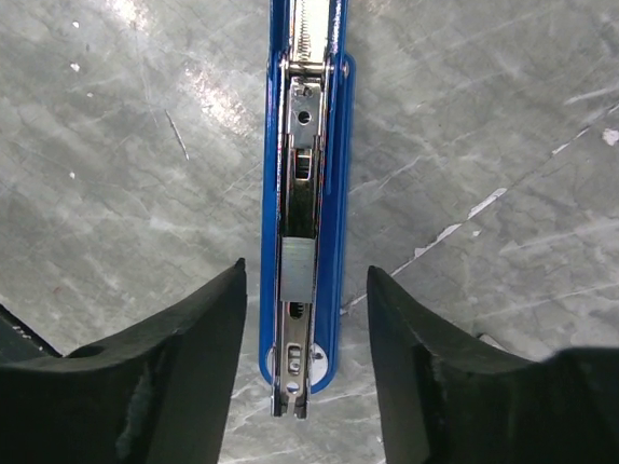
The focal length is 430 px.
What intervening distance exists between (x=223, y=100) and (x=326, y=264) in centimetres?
7.8

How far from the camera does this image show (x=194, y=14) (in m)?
0.15

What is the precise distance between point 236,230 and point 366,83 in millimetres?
81

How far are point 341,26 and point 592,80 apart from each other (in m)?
0.10

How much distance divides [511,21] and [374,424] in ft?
0.62

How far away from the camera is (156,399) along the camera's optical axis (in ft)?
0.24

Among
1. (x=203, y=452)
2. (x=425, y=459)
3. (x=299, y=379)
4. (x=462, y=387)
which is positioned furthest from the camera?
(x=299, y=379)

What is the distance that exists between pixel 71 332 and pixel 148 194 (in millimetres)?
87

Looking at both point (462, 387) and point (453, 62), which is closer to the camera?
point (462, 387)

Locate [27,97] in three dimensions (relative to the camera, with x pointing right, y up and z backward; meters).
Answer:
(-0.114, 0.054, -0.172)

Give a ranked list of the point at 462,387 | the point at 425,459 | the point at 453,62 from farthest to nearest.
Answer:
the point at 453,62, the point at 425,459, the point at 462,387

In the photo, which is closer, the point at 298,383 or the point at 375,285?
the point at 375,285

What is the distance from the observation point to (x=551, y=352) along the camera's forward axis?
19.3cm

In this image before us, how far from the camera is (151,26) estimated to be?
0.519 feet

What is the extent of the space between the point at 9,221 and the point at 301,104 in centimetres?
14.9

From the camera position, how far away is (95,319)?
208mm

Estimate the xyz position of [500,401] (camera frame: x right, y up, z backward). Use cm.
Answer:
(2.1, -1.8, -4.5)

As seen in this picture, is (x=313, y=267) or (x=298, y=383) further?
(x=298, y=383)

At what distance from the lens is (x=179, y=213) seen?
0.604 feet

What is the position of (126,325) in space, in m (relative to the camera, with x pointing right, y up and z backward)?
(-0.088, -0.045, -0.208)

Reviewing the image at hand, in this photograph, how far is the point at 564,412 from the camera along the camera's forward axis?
3.4 cm

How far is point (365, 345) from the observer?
20.0 centimetres

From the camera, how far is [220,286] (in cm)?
12.1
